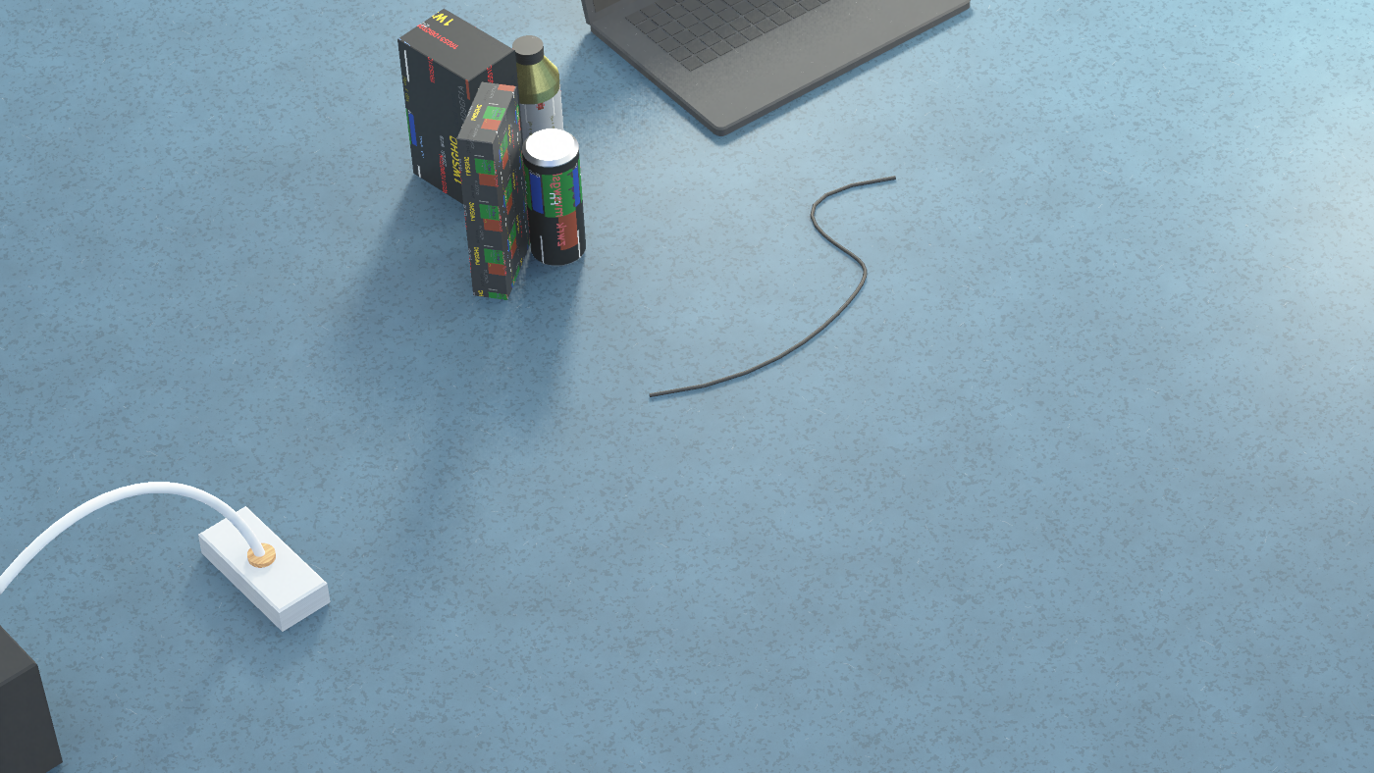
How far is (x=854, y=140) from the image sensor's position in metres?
3.35

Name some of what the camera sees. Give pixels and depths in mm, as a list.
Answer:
- box (494, 190): 3108 mm

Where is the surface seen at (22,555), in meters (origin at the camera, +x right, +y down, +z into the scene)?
(-0.535, 0.136, 2.732)

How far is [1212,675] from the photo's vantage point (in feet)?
9.35

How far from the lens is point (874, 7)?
3.48 metres

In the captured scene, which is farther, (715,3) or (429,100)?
(715,3)

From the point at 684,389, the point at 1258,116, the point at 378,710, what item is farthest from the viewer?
the point at 1258,116

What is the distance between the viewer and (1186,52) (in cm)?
343.1

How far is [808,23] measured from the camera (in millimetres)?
3466

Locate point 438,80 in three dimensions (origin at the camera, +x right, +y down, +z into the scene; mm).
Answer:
(-235, -289, 3208)

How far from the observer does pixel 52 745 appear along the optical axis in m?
2.80

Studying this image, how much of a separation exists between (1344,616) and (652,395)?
657 millimetres

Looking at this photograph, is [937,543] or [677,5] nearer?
[937,543]

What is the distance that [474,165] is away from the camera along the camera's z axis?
309.1 cm

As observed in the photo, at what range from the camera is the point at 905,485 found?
3.02 meters

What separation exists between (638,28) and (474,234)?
41.4 centimetres

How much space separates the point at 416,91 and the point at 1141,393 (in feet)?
2.46

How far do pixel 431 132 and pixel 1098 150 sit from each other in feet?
2.14
